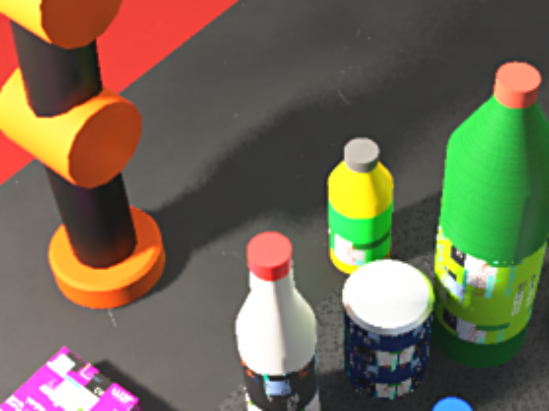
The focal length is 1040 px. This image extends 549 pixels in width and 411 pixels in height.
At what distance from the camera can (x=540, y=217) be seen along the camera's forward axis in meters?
0.770

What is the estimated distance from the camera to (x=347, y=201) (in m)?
0.919

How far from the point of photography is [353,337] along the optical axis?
85.4 cm

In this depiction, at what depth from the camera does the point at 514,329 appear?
2.899 feet

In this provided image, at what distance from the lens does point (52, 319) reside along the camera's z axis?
98.6 cm

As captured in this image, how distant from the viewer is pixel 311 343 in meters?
0.793

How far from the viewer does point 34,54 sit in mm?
786
